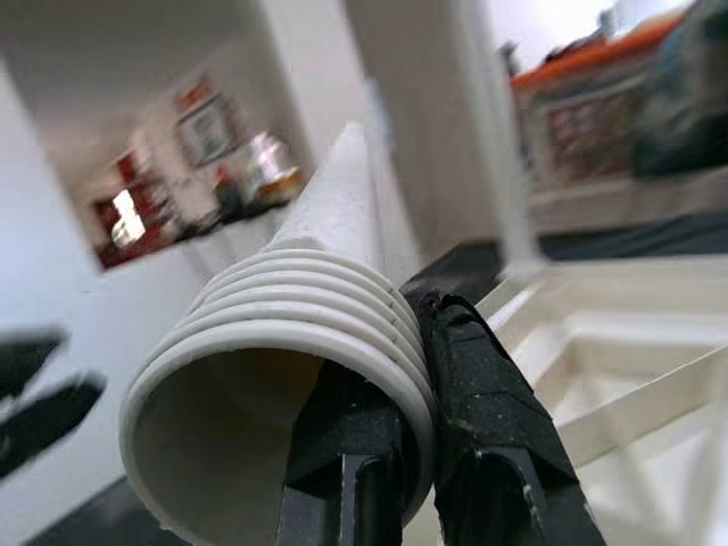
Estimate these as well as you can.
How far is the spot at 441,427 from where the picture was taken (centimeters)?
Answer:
Seen from the camera, the spot at 441,427 lies at a depth of 6.4 centimeters.
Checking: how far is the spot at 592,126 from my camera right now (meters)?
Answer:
In camera coordinates, the spot at 592,126 has a depth of 1.008 meters.
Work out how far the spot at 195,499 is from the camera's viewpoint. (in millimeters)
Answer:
The depth of the spot at 195,499 is 74 millimeters.
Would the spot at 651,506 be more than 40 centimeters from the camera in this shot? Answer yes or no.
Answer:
No
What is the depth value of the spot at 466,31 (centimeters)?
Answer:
The depth of the spot at 466,31 is 51.1 centimeters.
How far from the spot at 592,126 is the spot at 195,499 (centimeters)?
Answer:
The direct distance between the spot at 195,499 and the spot at 592,126 works out to 112.8 centimeters.
